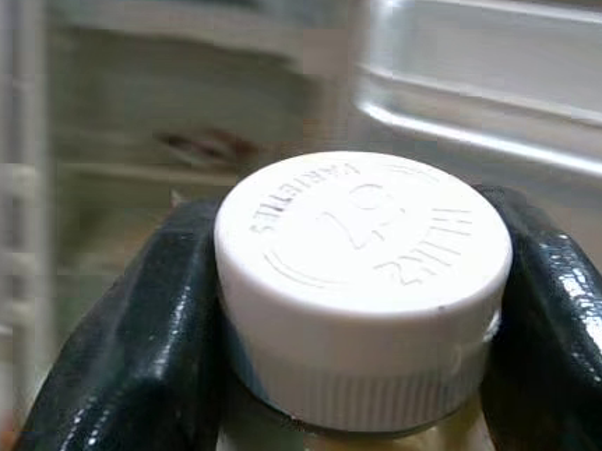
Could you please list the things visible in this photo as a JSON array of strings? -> ["bottle with a white ridged cap", "black gripper fingers", "open refrigerator interior", "refrigerator door shelf"]
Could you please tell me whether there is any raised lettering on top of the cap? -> Yes, there is.
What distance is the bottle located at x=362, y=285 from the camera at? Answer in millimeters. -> 63 mm.
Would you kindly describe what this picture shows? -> A white-capped bottle is held between two glossy black gripper fingers, with what looks like the blurry inside of an open refrigerator behind it.
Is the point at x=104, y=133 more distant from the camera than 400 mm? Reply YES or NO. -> YES.
